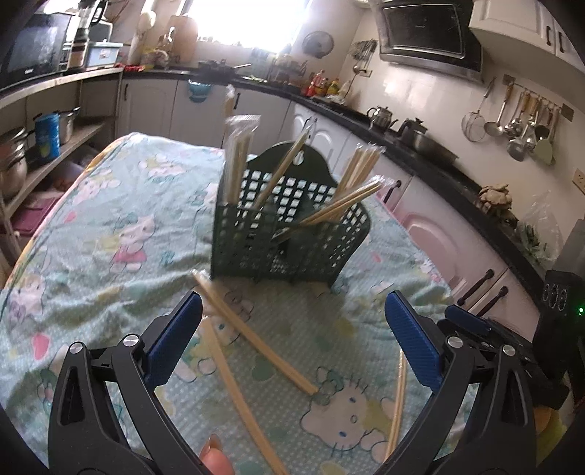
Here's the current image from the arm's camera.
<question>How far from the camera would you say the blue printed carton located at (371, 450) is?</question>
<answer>No blue printed carton in view, so I can't say.</answer>
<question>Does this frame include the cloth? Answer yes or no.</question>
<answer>Yes</answer>
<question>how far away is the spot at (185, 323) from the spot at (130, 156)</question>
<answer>Around 20in</answer>
